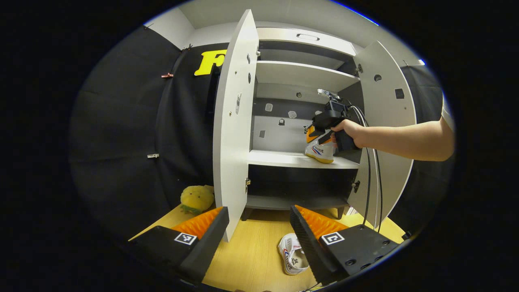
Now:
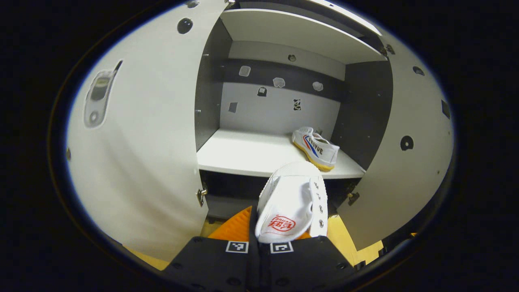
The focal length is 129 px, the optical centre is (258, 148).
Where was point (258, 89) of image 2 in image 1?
[278, 120]
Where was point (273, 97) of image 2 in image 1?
[289, 125]
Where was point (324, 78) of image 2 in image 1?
[322, 106]
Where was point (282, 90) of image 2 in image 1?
[295, 120]
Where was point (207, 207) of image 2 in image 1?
[247, 198]
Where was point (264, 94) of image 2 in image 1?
[283, 123]
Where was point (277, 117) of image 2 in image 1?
[293, 138]
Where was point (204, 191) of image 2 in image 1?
[249, 181]
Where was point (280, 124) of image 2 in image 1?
[296, 145]
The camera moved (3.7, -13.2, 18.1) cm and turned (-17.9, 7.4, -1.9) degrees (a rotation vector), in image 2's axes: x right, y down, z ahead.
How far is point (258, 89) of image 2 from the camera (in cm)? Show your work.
Match in image 1: (278, 120)
Lens distortion: too large to triangulate
Estimated depth ≈ 42.8 cm
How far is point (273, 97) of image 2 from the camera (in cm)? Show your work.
Match in image 1: (289, 125)
Lens distortion: too large to triangulate
Estimated depth ≈ 44.5 cm
